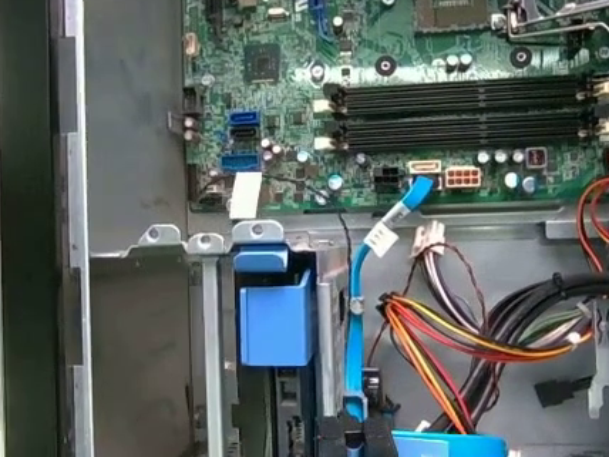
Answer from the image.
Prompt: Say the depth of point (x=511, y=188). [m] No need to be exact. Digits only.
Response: 0.30

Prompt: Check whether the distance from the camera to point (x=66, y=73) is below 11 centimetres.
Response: No.

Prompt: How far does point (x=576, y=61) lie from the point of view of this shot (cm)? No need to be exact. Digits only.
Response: 30

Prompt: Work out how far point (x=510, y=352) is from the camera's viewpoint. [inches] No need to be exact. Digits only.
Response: 10

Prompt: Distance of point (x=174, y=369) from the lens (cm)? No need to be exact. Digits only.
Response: 32

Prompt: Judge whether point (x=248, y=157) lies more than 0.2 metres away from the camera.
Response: Yes.

